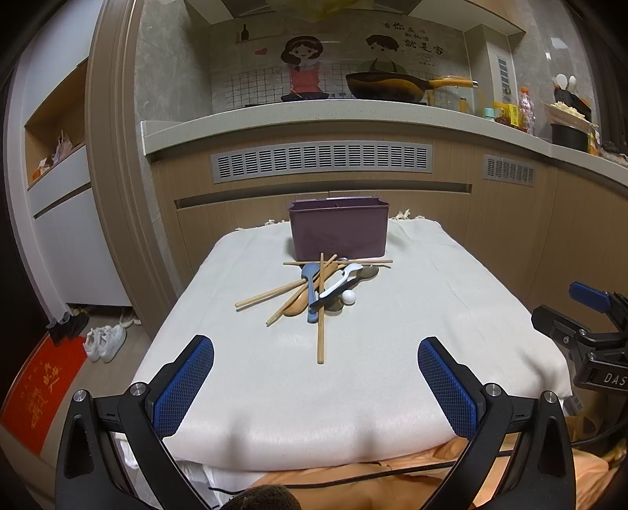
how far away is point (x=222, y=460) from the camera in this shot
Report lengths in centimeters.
16 centimeters or so.
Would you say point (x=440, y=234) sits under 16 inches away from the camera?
nope
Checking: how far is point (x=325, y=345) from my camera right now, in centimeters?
Somewhere near 28 centimeters.
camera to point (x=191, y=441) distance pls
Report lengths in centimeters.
That's 17 centimeters.
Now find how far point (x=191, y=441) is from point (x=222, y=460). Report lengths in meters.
Best guess: 0.04 meters.
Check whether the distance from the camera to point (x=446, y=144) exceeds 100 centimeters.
nope
